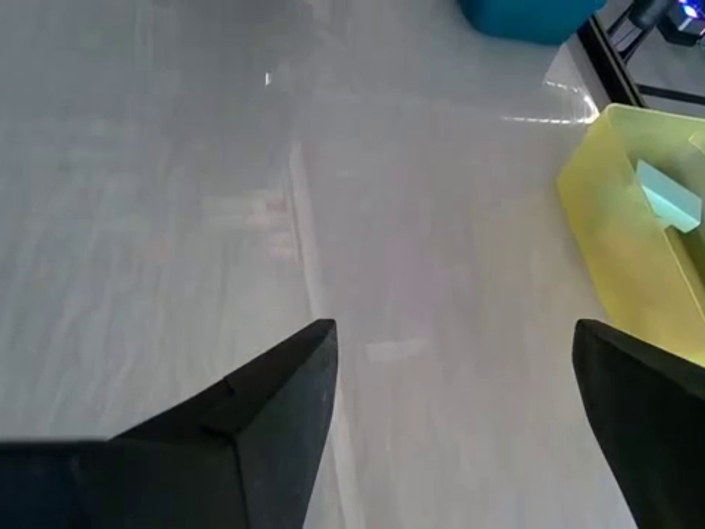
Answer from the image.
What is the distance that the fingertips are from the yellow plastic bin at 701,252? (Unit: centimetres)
Something like 34.6cm.

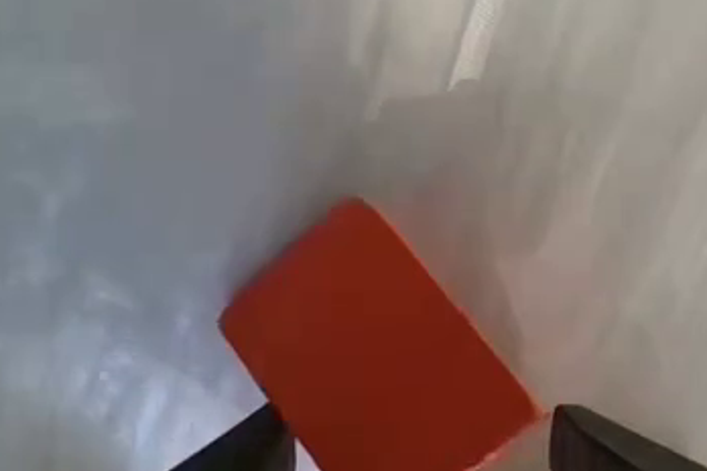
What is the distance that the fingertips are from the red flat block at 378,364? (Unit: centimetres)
Something like 2.2cm.

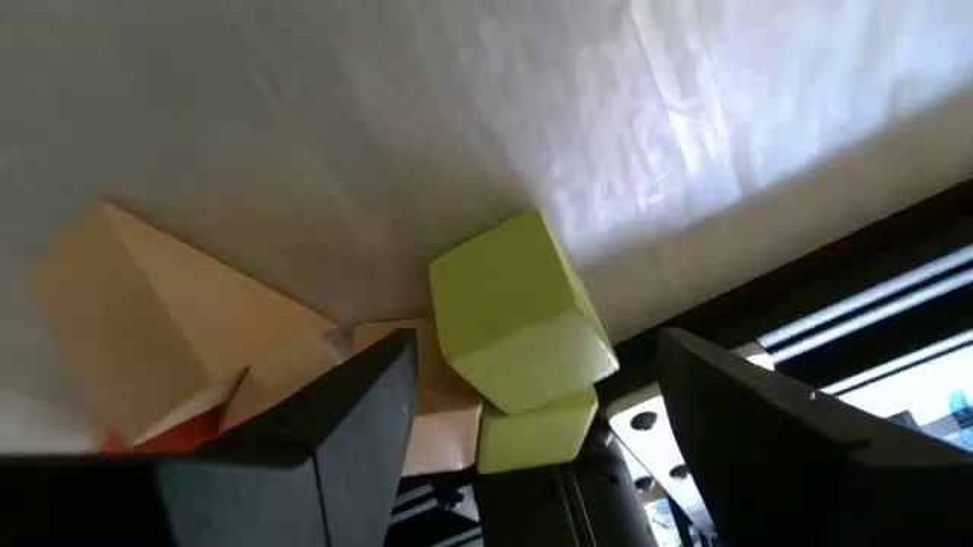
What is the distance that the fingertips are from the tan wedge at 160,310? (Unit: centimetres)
Something like 7.7cm.

